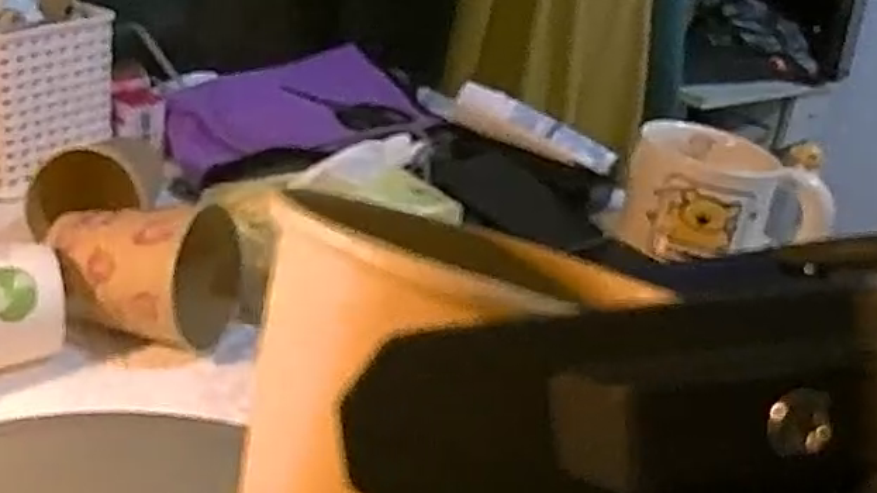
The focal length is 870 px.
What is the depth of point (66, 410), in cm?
34.7
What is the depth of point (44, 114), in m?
0.518
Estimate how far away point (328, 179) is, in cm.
44.0
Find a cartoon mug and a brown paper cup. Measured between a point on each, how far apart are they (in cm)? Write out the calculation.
Cartoon mug: pixel (707, 190), depth ≈ 51.6 cm
Brown paper cup: pixel (159, 273), depth ≈ 36.0 cm
Difference in the image plane ≈ 29.4 cm
Depth difference = 51.6 − 36.0 = 15.6 cm
Straight-line distance = √(difference in the image plane² + depth difference²) = √(29.4² + 15.6²) = 33.3 cm
